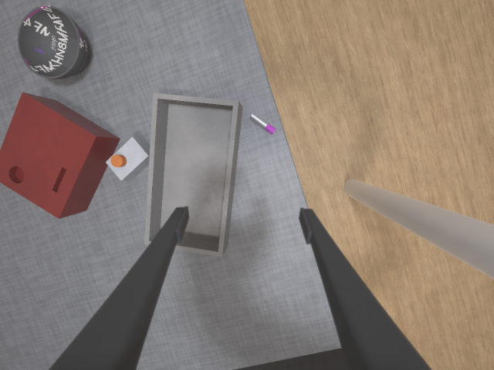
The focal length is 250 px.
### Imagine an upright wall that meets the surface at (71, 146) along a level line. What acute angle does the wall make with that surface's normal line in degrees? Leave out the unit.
0

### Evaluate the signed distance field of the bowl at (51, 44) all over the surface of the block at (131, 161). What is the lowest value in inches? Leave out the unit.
5.1

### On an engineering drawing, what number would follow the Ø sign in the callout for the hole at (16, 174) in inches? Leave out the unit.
1.1

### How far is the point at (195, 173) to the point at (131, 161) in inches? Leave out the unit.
3.9

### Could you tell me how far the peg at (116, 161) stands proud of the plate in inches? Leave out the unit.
0.4

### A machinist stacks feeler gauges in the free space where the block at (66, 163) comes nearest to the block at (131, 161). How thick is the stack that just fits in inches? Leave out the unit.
0.6

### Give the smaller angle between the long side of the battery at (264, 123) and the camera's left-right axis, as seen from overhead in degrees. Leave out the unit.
36

